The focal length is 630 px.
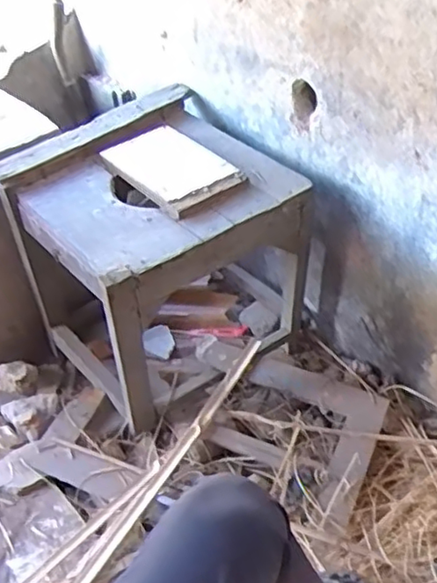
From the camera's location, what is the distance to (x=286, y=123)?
1.168m

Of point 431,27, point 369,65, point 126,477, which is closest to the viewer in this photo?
point 431,27

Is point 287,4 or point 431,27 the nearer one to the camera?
point 431,27

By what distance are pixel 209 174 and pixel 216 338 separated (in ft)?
1.383

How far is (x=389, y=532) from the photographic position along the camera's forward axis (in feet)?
3.360

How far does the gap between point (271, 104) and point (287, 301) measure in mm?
396

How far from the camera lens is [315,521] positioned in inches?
41.41

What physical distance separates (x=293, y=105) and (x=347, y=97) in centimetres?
13.2

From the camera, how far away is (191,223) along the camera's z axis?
1044mm

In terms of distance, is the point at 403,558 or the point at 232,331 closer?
the point at 403,558

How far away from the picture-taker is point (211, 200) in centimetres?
107.9

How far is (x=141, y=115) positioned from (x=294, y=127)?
1.051 feet

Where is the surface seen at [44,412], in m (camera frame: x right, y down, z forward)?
(-0.338, 0.236, 1.217)

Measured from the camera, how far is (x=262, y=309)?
1458 millimetres

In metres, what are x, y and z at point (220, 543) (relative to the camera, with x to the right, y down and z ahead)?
(0.001, 0.201, 0.491)

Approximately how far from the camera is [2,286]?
1.275 meters

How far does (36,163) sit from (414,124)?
2.172 ft

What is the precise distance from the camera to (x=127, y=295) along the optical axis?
96.1 centimetres

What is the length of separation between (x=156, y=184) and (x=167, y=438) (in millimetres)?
500

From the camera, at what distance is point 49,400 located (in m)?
1.271

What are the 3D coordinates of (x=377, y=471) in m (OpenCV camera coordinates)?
(0.288, 0.326, 1.117)

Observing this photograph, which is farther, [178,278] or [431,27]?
[178,278]

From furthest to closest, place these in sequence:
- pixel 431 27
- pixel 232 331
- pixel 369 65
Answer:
1. pixel 232 331
2. pixel 369 65
3. pixel 431 27
